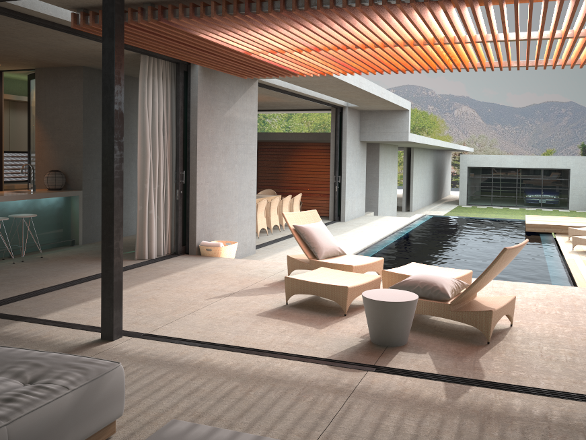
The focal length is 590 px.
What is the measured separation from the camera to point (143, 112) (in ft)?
27.8

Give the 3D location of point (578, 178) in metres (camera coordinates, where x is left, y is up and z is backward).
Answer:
(-14.61, 2.14, -30.10)

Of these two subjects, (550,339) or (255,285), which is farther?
(255,285)

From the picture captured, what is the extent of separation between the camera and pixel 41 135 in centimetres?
1013

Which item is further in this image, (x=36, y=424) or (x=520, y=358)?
(x=520, y=358)

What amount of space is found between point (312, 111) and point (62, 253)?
11.1m

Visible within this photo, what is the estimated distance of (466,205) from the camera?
32.3 m

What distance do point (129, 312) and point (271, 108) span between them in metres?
12.8

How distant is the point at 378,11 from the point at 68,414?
3.79 meters

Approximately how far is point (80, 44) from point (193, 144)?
2.17 metres

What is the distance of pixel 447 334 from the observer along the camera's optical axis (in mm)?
5313

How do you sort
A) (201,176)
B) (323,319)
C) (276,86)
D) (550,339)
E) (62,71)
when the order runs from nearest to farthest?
(550,339), (323,319), (201,176), (62,71), (276,86)

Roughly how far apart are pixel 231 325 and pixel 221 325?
0.09m

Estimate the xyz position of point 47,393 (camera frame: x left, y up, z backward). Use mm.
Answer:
(1147, -807, -2866)

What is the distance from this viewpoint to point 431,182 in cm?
3282

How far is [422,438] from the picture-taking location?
3.33m

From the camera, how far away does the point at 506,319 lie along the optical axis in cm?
582

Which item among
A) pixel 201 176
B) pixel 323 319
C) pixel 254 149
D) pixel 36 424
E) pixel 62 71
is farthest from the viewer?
pixel 254 149

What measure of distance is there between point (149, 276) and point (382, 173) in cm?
1464

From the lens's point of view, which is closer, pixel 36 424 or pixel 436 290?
pixel 36 424

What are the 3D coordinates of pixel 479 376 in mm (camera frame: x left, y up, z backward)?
(-1331, -1116, -4308)

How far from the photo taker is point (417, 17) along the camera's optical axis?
5.42 meters

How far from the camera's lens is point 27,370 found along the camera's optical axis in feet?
10.4
